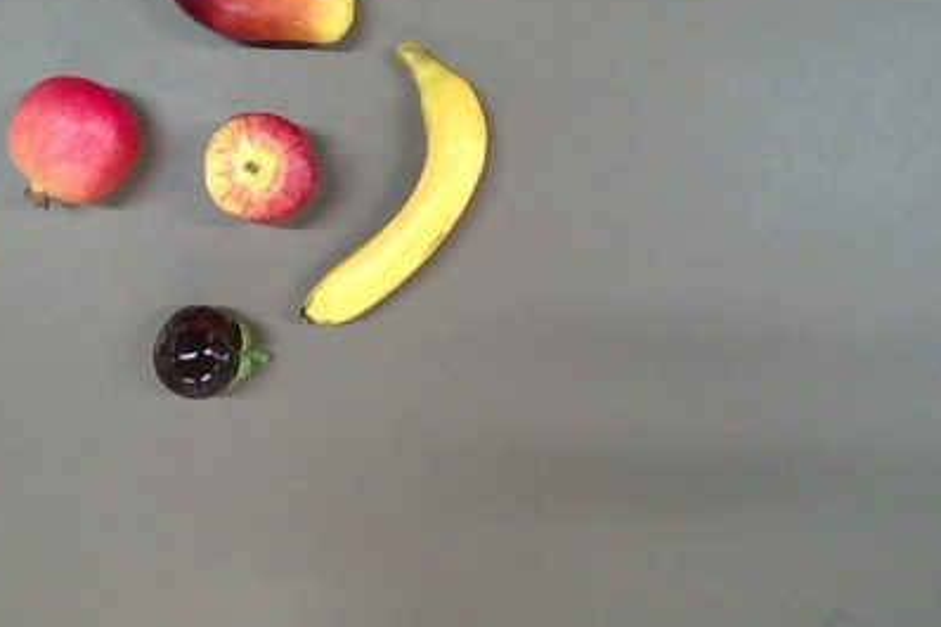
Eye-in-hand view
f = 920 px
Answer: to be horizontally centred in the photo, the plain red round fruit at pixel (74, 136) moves right.
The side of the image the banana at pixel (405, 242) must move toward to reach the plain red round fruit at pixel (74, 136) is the left.
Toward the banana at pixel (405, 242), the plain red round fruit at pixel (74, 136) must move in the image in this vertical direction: down.
